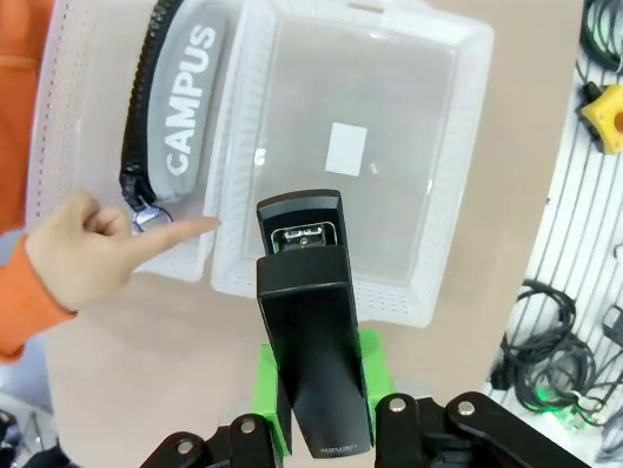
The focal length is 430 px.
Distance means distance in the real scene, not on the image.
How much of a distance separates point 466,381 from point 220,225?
0.352m

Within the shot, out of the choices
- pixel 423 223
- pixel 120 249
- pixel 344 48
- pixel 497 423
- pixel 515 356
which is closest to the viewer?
pixel 497 423

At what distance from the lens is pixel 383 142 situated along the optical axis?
42.7 cm

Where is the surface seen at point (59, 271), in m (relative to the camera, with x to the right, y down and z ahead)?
(-0.170, 0.025, 0.253)

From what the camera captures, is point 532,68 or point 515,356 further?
point 515,356

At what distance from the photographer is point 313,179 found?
1.443 ft

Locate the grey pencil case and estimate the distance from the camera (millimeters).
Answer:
(177, 112), 389 millimeters

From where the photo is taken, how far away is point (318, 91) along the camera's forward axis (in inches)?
16.45

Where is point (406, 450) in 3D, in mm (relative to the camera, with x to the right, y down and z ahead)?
(21, 48, 86)

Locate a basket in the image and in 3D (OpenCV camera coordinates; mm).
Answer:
[75, 24], at (-255, -229, 376)

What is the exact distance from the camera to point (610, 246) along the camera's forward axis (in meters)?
0.567

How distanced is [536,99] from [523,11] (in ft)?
0.329

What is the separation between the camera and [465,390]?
493mm

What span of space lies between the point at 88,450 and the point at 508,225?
692 millimetres

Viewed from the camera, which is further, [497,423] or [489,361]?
[489,361]

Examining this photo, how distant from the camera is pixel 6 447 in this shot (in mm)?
1772

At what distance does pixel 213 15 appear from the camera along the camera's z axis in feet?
1.217

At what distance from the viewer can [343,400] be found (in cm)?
13.2

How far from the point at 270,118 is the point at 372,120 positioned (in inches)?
4.11
